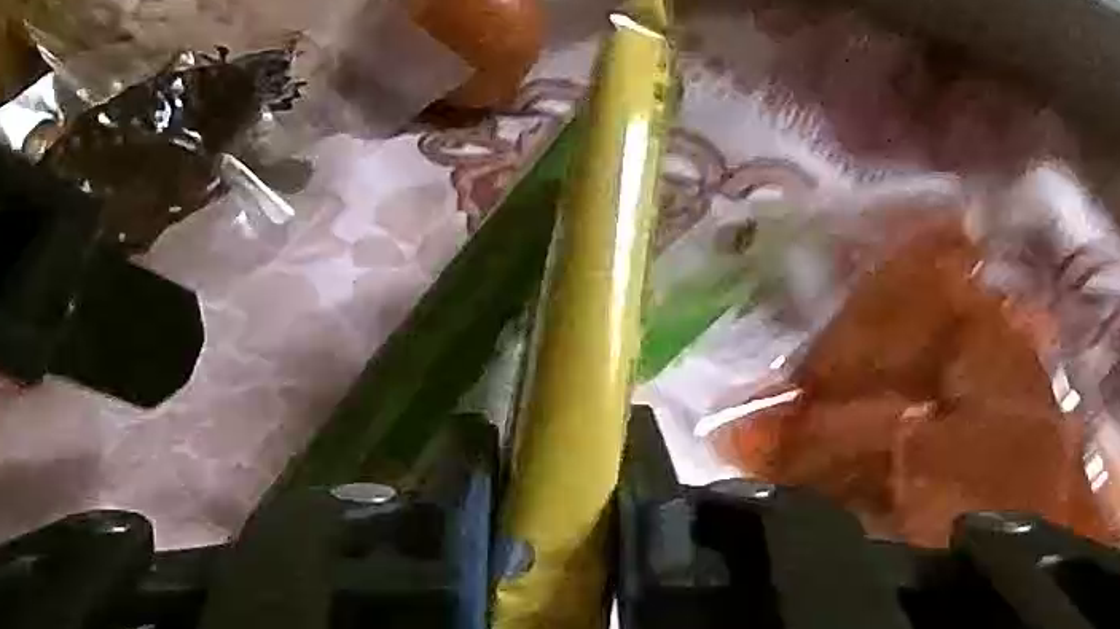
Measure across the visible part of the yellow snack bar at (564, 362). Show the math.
Physical span ≈ 1.2 cm
Opposite edges: (525, 355), (636, 377)
Apparent span = sqrt((636 - 525)^2 + (377 - 355)^2) = 113 px
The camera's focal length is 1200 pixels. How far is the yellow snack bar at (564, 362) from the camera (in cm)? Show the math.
Depth = focal length * physical span / apparent span = 1200 * 1.2 / 113 = 12.7 cm
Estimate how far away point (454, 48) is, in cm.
24.1
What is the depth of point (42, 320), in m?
0.097
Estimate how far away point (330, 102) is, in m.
0.240
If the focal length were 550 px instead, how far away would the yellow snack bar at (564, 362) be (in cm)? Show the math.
Depth = focal length * physical span / apparent span = 550 * 1.2 / 113 = 5.8 cm
